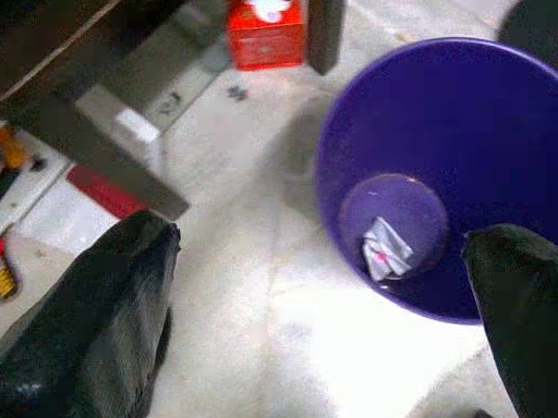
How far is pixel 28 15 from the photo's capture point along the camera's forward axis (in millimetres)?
291

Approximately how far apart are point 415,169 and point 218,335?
1.294 feet

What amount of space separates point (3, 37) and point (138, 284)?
0.289 meters

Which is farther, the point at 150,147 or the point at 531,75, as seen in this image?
the point at 150,147

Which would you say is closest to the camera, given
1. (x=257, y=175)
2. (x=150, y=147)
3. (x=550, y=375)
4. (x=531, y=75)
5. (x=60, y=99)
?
(x=550, y=375)

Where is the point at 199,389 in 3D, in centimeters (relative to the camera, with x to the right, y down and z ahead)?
(-11.8, 27.1, 66.3)

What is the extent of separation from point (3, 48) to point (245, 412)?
55.9 cm

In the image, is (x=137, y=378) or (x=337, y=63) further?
(x=337, y=63)

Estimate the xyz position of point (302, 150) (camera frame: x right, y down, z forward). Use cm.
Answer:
(3.8, -9.5, 72.8)

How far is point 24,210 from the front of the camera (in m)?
0.690

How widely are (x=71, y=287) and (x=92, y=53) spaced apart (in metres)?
0.295

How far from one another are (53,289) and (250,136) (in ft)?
2.232

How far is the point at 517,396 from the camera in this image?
0.272ft

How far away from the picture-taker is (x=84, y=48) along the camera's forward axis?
0.307 m

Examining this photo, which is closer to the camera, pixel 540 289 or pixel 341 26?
pixel 540 289

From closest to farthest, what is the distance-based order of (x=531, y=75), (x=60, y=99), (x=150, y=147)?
1. (x=60, y=99)
2. (x=531, y=75)
3. (x=150, y=147)

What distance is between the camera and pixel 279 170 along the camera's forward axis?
0.724 metres

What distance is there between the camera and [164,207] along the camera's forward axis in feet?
2.125

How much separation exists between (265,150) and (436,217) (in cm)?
29.1

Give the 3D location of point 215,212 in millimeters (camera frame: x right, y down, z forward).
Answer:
(-102, 7, 715)

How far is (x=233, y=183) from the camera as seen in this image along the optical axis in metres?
0.723

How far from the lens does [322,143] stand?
41.0 centimetres

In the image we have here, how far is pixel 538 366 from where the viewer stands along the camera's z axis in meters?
0.075
